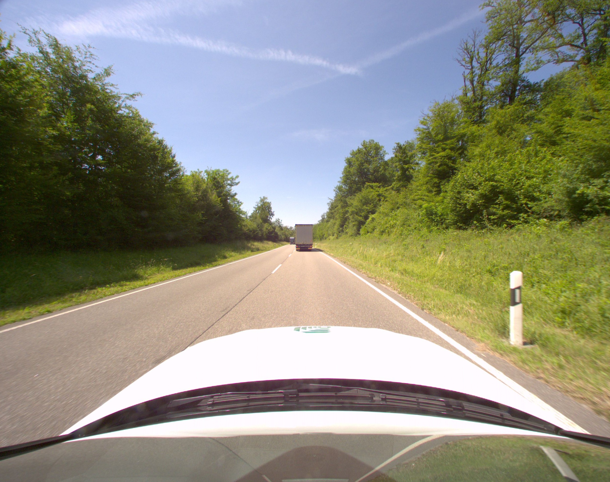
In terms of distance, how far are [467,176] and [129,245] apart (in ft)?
76.9

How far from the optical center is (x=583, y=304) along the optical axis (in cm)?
390

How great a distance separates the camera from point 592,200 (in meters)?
7.74

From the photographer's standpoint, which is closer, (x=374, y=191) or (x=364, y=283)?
(x=364, y=283)

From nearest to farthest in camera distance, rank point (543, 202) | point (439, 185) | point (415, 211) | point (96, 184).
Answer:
point (543, 202), point (96, 184), point (439, 185), point (415, 211)

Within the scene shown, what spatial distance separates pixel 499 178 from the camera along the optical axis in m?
11.3

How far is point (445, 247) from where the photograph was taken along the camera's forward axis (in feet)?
41.1

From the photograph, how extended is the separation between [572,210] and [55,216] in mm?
24484

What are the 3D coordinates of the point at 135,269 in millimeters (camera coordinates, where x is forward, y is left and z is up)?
(12428, 9484, -1593)

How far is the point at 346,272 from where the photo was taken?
10990 mm

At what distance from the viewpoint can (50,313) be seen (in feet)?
17.2

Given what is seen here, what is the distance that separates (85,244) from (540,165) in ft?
79.5

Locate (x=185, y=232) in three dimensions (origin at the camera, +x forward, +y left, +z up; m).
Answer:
(21.35, 11.56, 0.70)

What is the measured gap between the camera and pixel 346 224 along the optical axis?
6057 centimetres

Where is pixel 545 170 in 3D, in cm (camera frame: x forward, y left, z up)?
(1164, -1203, 349)

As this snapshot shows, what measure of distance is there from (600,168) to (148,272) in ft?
62.0

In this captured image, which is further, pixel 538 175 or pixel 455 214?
pixel 455 214

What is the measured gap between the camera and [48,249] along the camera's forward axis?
11.9m

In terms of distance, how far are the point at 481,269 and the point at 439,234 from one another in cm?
944

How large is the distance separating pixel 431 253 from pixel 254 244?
3680 cm

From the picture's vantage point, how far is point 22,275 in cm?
791

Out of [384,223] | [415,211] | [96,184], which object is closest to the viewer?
[96,184]

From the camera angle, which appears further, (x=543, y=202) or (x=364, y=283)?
(x=543, y=202)
